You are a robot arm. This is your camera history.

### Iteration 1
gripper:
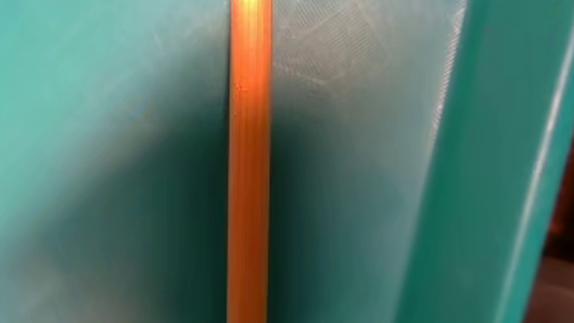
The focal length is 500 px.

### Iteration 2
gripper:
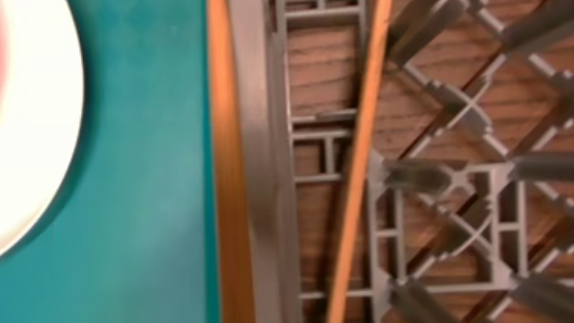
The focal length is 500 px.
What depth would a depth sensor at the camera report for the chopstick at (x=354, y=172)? Looks like 21.6 centimeters.
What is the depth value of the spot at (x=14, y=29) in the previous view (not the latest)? Looks like 9.2 centimeters.
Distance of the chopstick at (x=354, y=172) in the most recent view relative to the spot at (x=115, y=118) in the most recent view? About 11.5 centimeters, straight-line.
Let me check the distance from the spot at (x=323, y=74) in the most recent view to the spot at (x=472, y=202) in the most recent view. Just about 9.0 centimeters.
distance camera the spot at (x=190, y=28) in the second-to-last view Depth: 9.5 centimeters.
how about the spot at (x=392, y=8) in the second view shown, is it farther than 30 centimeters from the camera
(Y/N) N
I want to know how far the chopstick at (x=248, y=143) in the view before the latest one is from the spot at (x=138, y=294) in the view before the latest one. Close to 3.8 centimeters.
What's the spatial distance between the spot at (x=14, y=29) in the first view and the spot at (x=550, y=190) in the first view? Straight line: 10.0 centimeters.
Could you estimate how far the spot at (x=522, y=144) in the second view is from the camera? I'd estimate 23.5 centimeters.
